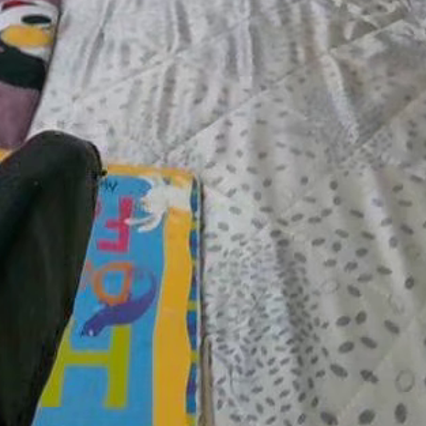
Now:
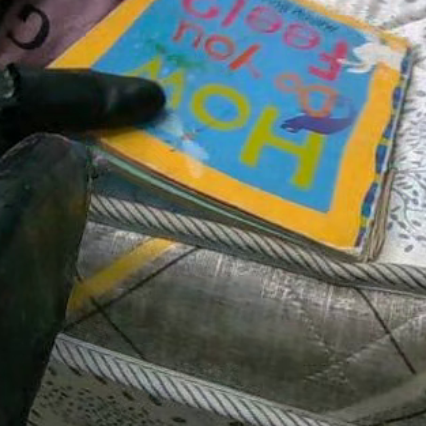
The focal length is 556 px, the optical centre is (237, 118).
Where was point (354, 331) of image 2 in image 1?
out of view
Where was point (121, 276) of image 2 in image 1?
out of view
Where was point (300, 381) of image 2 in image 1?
out of view
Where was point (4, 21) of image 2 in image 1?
out of view
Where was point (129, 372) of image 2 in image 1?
out of view
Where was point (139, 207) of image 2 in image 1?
out of view
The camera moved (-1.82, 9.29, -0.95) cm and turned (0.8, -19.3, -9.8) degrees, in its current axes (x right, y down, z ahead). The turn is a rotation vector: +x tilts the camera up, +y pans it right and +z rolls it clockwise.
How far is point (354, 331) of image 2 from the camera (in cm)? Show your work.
In image 1: out of view, so can't triangulate
Estimated depth: about 22.4 cm
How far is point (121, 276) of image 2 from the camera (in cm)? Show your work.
In image 1: out of view, so can't triangulate
Estimated depth: about 25.0 cm
